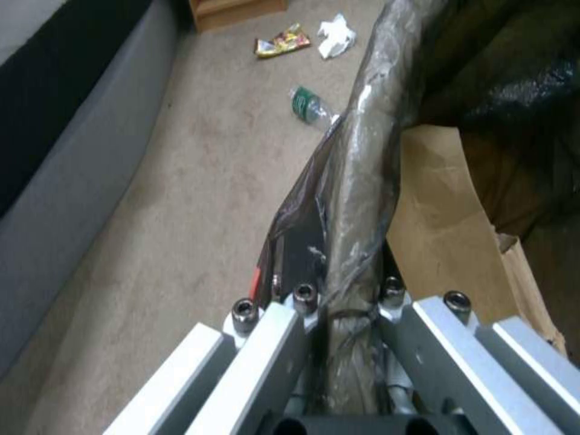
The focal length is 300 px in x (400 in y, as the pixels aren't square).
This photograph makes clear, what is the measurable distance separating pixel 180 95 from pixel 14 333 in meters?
0.67

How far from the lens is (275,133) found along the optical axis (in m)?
0.81

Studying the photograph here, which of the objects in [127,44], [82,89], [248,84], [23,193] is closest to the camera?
[23,193]

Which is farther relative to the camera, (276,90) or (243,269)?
(276,90)

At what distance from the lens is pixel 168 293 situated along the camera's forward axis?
60.0 centimetres

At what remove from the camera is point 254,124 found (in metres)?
0.85

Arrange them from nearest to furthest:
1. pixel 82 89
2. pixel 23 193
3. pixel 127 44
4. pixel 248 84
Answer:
pixel 23 193, pixel 82 89, pixel 127 44, pixel 248 84

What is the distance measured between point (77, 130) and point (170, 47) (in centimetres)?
54.8

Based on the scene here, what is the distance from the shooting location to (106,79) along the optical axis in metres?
0.72

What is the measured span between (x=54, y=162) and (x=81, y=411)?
0.36 meters

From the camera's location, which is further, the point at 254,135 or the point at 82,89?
the point at 254,135

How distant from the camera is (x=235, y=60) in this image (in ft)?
3.48

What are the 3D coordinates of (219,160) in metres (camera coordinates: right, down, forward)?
(-0.188, -0.123, 0.790)

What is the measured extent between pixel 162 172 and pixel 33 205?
0.29 m

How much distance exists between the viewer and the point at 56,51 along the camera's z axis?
23.36 inches

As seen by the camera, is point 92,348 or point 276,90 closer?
point 92,348

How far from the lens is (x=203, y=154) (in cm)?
81.6

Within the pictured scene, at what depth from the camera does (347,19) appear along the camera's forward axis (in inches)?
42.52

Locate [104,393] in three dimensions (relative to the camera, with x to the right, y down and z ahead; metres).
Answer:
(-0.327, 0.227, 0.515)

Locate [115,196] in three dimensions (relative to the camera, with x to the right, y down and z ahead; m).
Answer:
(-0.447, -0.050, 0.750)

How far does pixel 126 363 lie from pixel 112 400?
1.93 inches

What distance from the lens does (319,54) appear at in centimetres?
98.4

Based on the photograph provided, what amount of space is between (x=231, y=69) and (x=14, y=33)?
2.005ft
